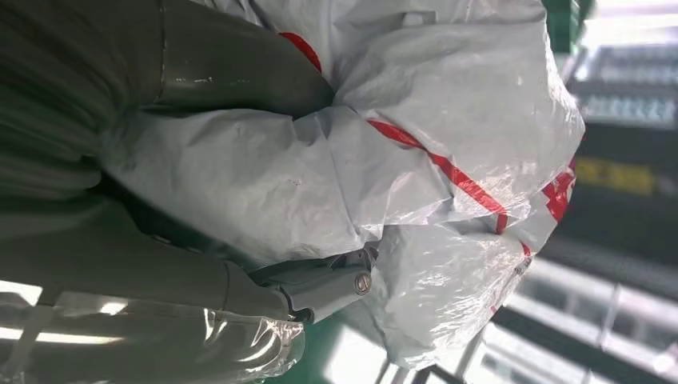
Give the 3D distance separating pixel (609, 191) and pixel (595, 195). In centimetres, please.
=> 1.1 cm
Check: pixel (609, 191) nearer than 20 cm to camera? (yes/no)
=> no
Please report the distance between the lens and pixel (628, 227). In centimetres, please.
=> 27.8 cm
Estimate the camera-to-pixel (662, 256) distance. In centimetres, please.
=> 25.8 cm
